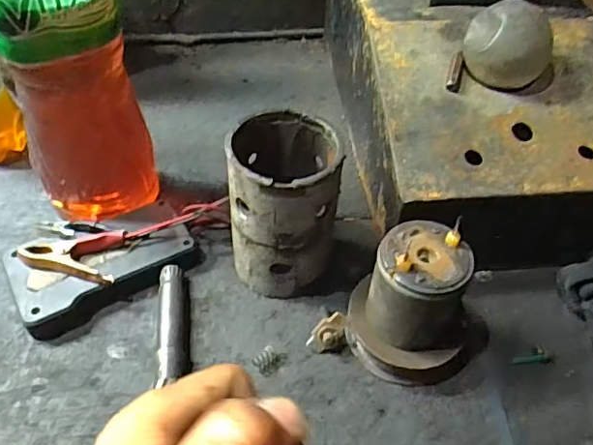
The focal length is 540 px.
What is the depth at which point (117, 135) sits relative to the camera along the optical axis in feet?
1.18

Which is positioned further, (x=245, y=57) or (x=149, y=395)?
(x=245, y=57)

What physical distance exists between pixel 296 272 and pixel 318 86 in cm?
27.4

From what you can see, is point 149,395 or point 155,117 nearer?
point 149,395

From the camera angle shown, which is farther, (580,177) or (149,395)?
(580,177)

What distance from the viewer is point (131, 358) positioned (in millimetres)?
339

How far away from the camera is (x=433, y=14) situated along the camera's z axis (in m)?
0.41

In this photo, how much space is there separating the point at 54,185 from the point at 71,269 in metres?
0.06

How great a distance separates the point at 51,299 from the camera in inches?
13.47

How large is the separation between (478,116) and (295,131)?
125mm

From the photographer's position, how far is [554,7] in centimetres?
42.3

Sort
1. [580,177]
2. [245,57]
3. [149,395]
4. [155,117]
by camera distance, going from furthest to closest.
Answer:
[245,57] → [155,117] → [580,177] → [149,395]

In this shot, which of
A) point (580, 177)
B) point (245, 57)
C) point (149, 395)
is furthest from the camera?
point (245, 57)

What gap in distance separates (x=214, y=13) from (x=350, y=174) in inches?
11.11

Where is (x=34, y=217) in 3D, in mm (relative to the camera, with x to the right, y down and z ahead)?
(-202, -4, 420)

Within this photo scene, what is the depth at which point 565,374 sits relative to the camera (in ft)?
1.09

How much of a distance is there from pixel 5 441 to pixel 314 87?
40.8 centimetres

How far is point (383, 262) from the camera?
293 millimetres

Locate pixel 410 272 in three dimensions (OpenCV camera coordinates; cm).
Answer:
(5.9, 2.6, 28.3)

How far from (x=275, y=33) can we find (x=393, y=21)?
24.7 cm

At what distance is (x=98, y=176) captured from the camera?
0.37 m

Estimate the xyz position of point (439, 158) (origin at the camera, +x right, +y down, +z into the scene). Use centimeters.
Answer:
(9.2, -4.1, 34.9)

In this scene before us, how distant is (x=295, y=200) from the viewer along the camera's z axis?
304 mm
